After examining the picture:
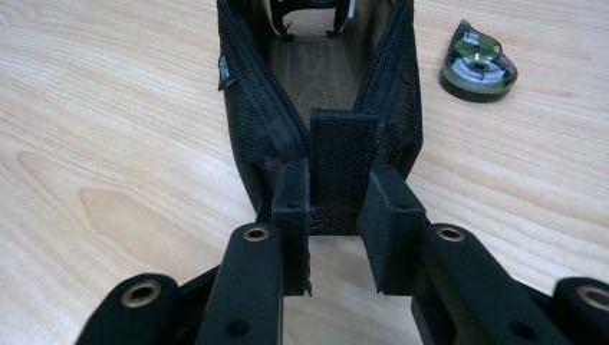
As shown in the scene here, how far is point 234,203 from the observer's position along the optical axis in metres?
0.167

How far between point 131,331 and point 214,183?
0.128 m

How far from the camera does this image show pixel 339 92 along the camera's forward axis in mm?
219

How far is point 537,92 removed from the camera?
0.725 ft

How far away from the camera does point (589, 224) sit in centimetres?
15.5

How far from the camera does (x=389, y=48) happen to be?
112 mm

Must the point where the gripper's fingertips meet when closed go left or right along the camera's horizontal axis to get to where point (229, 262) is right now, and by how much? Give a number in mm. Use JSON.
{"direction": "left", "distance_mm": 24}

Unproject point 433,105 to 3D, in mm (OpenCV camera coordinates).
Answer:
(88, -45, 213)

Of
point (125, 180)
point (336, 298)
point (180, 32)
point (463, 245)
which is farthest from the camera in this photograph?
point (180, 32)

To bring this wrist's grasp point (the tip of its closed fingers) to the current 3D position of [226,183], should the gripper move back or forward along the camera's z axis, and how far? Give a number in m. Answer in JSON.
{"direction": "forward", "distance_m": 0.062}

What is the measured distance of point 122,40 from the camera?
27.7 cm

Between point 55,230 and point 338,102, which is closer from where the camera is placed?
point 55,230

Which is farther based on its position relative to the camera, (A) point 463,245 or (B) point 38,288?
(B) point 38,288

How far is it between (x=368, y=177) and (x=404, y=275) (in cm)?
2.8

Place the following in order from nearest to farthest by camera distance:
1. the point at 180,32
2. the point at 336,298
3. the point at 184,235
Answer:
the point at 336,298, the point at 184,235, the point at 180,32

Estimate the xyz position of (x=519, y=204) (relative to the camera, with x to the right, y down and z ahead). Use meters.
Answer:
(0.113, 0.017, 0.163)

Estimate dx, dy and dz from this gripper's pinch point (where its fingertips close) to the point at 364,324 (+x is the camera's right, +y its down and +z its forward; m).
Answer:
(0.016, 0.056, 0.015)

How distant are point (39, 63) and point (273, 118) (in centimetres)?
27.3

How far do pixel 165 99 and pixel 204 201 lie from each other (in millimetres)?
99

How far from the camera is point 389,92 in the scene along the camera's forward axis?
105 millimetres

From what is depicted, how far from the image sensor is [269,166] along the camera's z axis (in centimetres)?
9.6

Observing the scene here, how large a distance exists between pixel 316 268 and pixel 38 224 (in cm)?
14.5

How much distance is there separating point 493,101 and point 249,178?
194 mm

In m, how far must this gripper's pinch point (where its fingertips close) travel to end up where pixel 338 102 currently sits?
0.114

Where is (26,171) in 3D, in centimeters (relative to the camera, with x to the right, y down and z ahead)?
(-16.3, 0.0, 18.2)

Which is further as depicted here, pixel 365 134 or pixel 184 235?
pixel 184 235

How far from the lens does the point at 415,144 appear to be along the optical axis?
0.104 meters
